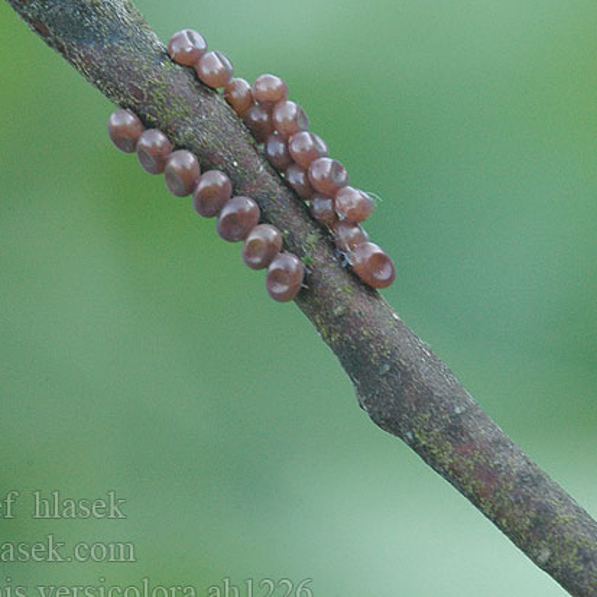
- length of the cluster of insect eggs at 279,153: 15 millimeters
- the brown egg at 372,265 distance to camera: 71 millimeters
